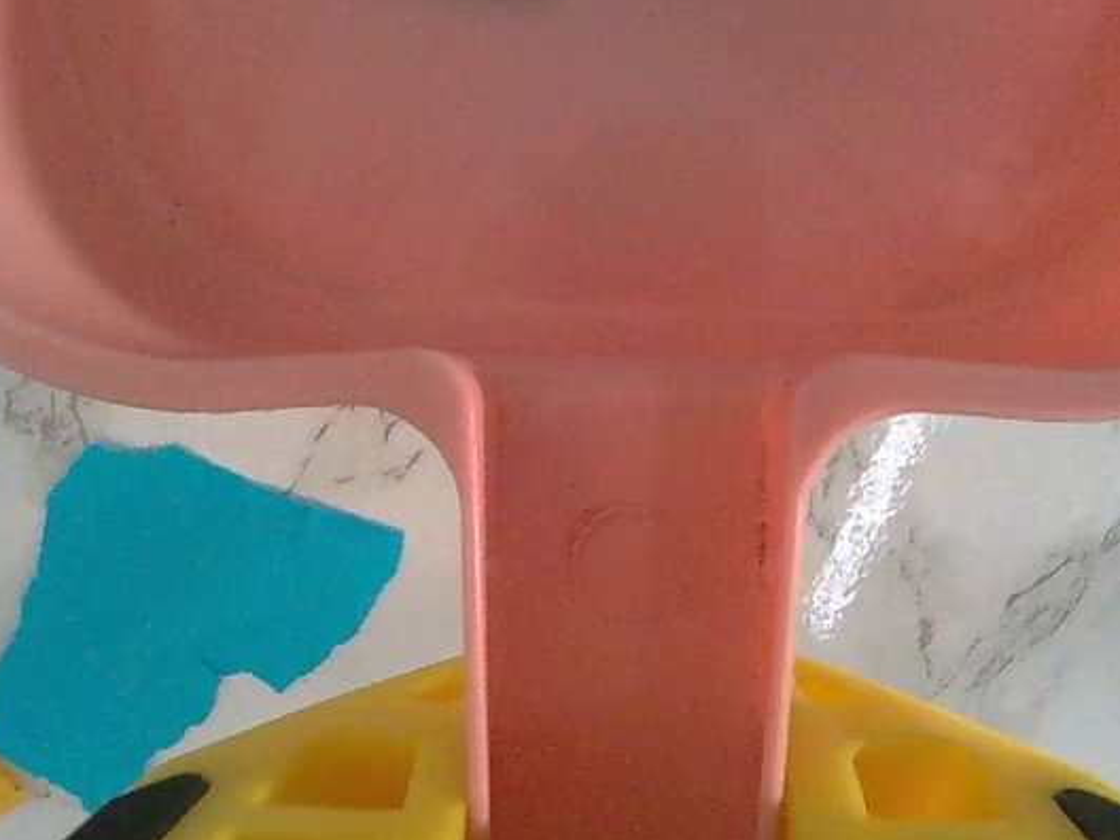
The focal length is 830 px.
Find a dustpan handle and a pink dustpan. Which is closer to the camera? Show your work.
Dustpan handle: at (628, 637), depth ~ 6.1 cm
Pink dustpan: at (660, 223), depth ~ 9.4 cm
Depths: 6.1 < 9.4
Closer to the camera: dustpan handle
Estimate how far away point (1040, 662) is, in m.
0.140
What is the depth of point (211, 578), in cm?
12.9
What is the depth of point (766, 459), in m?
0.058
